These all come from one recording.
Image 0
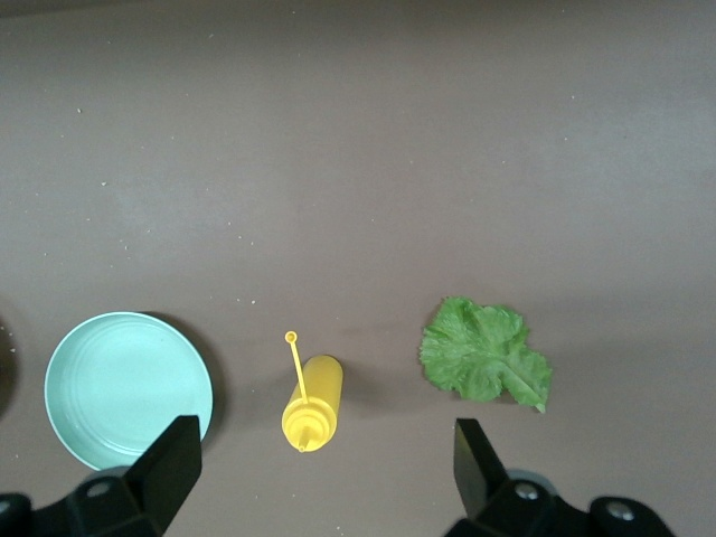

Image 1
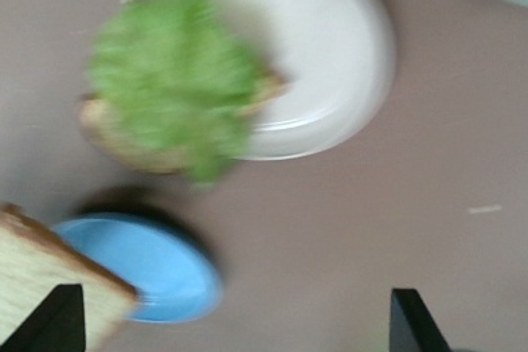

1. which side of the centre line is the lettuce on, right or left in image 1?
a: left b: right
a
